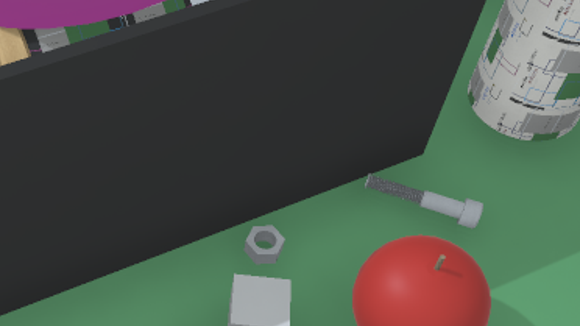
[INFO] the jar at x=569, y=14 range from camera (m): 0.496
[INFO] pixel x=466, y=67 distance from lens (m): 0.612
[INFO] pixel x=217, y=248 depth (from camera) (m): 0.494
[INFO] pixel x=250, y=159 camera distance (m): 0.462
